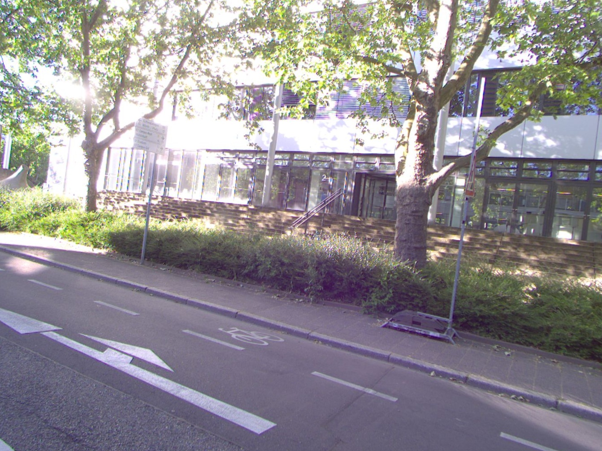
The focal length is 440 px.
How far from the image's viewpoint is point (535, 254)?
14150mm

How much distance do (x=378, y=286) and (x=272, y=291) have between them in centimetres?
226

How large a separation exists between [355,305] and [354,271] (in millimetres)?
616

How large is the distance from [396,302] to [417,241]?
125 centimetres

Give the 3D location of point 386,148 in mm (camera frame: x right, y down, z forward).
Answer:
(4140, -3589, 21854)

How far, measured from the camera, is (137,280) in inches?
362

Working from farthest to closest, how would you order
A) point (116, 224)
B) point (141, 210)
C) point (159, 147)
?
1. point (141, 210)
2. point (116, 224)
3. point (159, 147)

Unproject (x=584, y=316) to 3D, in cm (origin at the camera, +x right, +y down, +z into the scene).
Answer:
(450, 140, 732)

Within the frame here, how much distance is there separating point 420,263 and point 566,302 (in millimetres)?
2429

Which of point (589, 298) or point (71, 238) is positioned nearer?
point (589, 298)

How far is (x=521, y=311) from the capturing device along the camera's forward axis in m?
7.61

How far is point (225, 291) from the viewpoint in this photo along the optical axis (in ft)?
29.6

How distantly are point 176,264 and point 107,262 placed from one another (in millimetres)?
1831

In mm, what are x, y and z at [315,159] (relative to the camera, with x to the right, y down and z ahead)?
(788, -3546, 24750)

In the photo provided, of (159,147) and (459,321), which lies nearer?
(459,321)

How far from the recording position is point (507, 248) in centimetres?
1451

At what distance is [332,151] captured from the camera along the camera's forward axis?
23.2 m

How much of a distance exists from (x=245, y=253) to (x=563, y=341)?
249 inches

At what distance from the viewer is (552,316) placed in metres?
7.64

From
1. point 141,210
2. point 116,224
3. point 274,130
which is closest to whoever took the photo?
point 116,224

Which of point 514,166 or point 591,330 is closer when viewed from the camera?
point 591,330

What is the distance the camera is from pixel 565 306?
24.9ft

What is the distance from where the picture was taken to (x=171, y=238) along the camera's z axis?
11499mm
